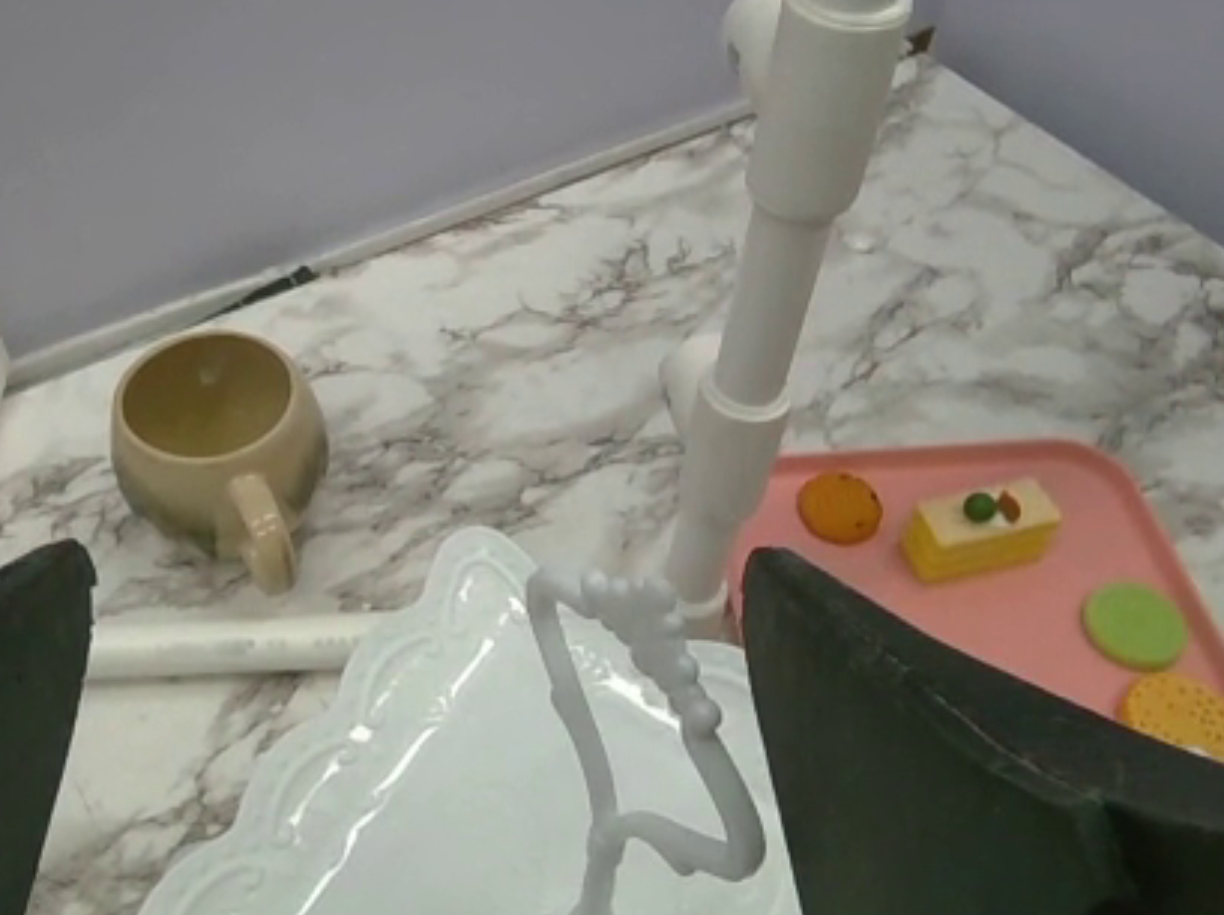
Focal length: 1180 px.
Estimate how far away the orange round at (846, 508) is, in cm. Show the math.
Real span ≈ 4.2 cm
Opposite edges: (797, 508), (881, 508)
Apparent span = 881 - 797 = 84 px
Depth = focal length × real span / apparent span = 1180 × 4.2 / 84 = 59.0 cm
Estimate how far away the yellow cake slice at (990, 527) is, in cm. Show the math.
Real span ≈ 7.3 cm
Opposite edges: (902, 546), (1057, 513)
Apparent span = √((1057 - 902)² + (546 - 513)²) = 158 px
Depth = focal length × real span / apparent span = 1180 × 7.3 / 158 = 54.5 cm
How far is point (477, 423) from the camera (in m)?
0.649
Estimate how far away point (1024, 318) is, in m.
0.695
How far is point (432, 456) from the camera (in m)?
0.633
